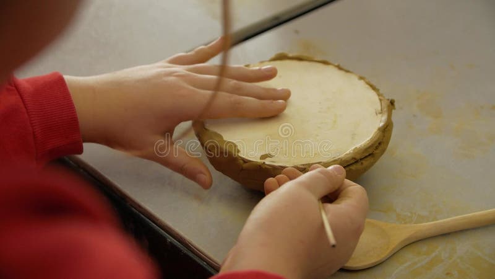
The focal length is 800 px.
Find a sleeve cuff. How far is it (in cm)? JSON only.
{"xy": [51, 116], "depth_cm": 62.2}
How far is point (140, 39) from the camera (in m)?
0.79
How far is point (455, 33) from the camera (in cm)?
77.4
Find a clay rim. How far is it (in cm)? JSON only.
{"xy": [341, 159], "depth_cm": 57.8}
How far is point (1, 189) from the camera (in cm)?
53.6
